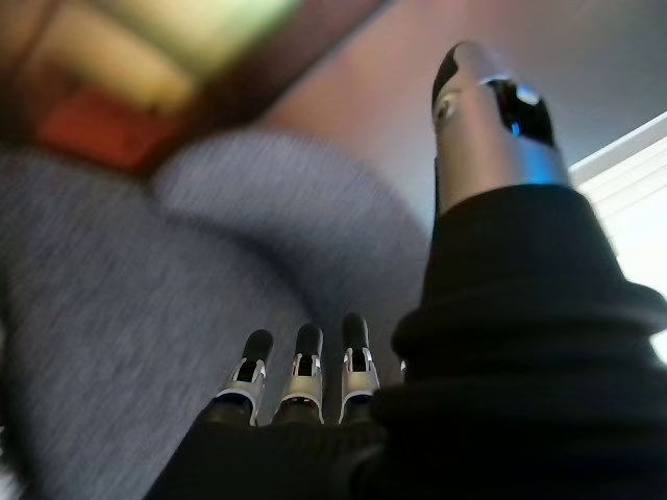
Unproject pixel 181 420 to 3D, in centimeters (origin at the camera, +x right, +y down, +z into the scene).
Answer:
(-16.5, 18.2, 35.5)

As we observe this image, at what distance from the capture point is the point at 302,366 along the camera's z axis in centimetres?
13.3

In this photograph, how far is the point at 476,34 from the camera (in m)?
0.93

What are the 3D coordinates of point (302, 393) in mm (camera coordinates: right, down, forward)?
(-10, 50, 116)

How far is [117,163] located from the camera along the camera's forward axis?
3.379 feet

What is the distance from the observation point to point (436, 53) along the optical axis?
960 millimetres

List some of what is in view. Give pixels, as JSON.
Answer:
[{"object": "chair", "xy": [125, 292]}]

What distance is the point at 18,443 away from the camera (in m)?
0.29

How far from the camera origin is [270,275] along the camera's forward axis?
0.66 meters

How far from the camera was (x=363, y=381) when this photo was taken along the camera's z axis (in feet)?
0.38

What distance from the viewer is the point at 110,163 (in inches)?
40.07
